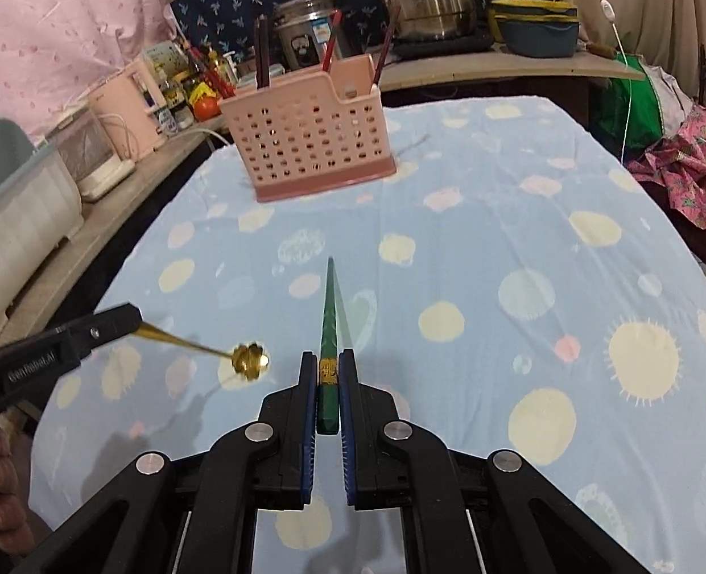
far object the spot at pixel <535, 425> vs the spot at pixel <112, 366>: the spot at pixel <112, 366>
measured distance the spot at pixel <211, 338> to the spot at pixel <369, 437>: 9.9 inches
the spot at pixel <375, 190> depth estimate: 15.2 inches
